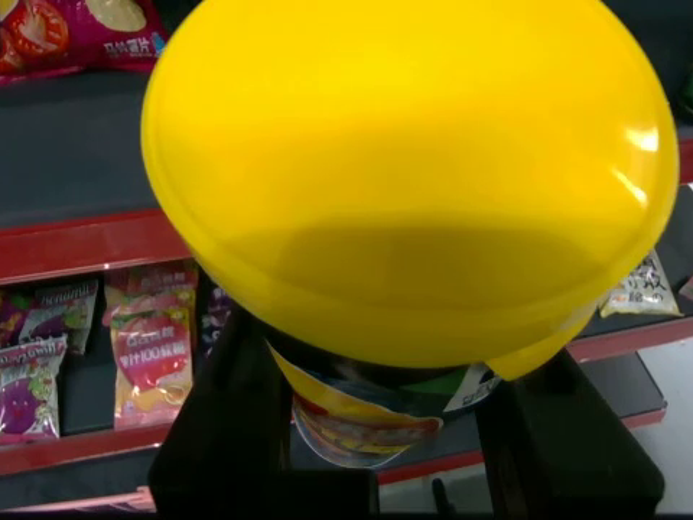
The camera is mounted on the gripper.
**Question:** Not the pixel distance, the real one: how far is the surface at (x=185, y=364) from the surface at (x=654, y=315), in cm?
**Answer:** 72.8

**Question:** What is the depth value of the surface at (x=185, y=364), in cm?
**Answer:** 65.5

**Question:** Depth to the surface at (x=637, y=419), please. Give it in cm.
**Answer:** 106.8

